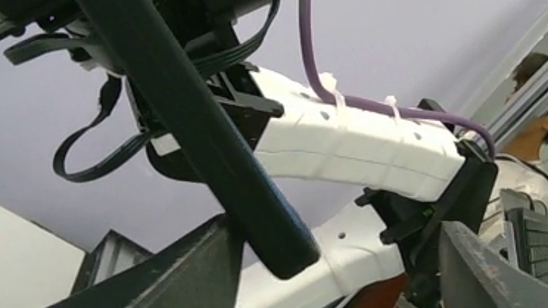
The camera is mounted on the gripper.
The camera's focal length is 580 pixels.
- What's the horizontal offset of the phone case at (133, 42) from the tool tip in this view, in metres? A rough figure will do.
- That's 0.04 m left.
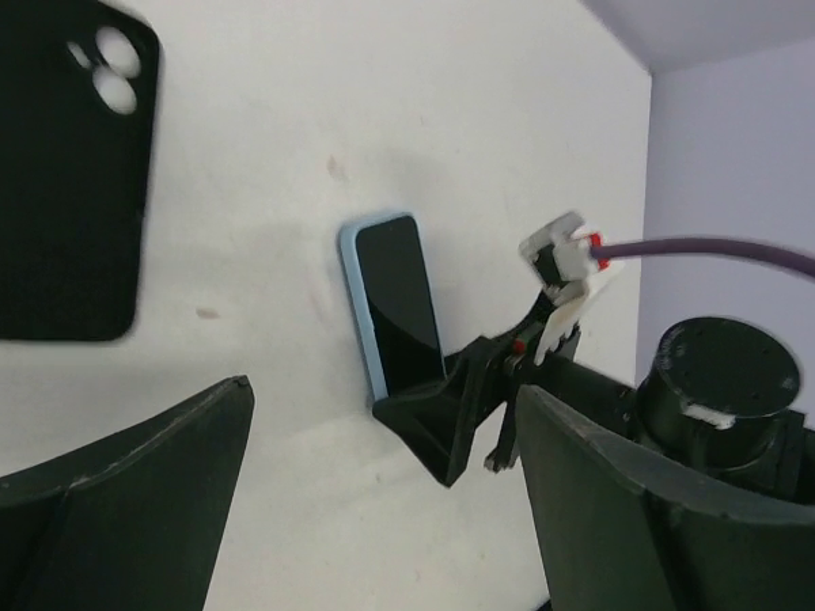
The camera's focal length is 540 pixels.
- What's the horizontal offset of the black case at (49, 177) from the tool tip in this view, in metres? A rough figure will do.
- That's 0.14 m left.
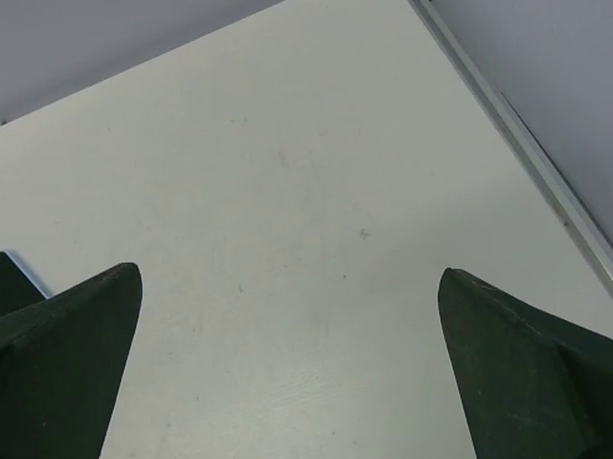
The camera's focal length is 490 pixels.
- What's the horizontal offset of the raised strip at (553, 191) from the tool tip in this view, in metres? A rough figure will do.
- That's 0.27 m right.
